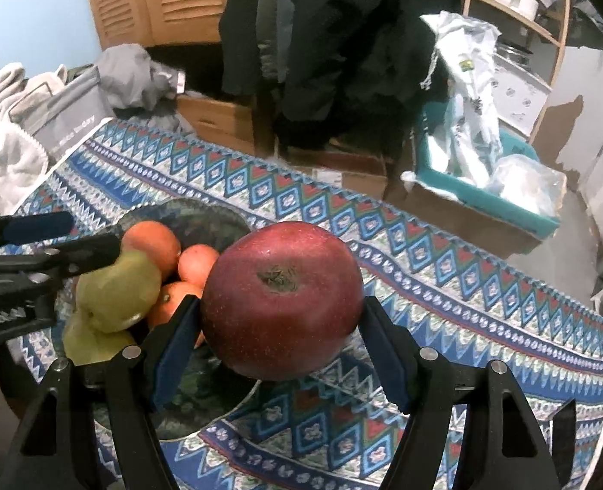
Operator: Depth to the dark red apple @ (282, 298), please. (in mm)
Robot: 90 mm.
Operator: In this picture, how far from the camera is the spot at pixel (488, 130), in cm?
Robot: 37.4 cm.
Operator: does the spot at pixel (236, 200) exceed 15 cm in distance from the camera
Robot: Yes.
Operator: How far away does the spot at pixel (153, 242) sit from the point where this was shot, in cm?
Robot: 23.2 cm.
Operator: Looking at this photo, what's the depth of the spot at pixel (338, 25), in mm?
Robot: 339 mm.
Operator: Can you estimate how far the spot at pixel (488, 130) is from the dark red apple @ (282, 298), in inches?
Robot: 20.2 in.
